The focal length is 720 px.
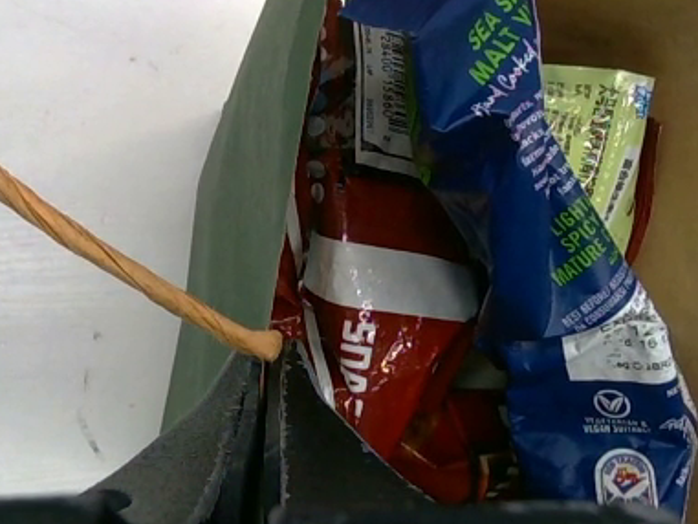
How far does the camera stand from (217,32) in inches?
15.85

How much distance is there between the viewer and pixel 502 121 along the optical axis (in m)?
0.139

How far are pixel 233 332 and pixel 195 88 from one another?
0.970 feet

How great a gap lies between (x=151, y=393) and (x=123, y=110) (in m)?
0.152

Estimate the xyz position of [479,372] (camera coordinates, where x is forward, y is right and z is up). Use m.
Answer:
(0.191, 0.034, -0.029)

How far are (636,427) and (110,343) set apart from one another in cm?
26.9

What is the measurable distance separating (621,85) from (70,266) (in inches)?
10.72

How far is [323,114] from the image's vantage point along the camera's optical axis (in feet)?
0.546

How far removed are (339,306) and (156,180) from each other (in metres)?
0.245

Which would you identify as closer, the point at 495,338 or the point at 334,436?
the point at 334,436

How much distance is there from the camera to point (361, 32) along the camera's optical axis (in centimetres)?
15.8

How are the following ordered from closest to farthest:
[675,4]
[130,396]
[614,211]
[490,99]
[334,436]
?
[334,436] → [490,99] → [675,4] → [614,211] → [130,396]

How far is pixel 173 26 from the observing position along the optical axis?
39.6 cm

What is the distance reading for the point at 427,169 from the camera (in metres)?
0.156

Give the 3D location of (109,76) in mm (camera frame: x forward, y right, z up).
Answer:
(382, -132, 102)

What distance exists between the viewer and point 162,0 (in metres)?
0.397

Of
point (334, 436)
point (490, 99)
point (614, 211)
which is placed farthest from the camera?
point (614, 211)

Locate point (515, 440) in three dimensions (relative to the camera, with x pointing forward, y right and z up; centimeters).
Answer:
(18.3, 4.1, -4.4)

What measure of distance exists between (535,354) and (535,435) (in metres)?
0.023

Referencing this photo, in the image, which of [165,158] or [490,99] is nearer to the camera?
[490,99]

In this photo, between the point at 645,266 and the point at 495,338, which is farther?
the point at 645,266

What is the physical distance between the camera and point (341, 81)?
164 mm

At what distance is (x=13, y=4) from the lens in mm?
374
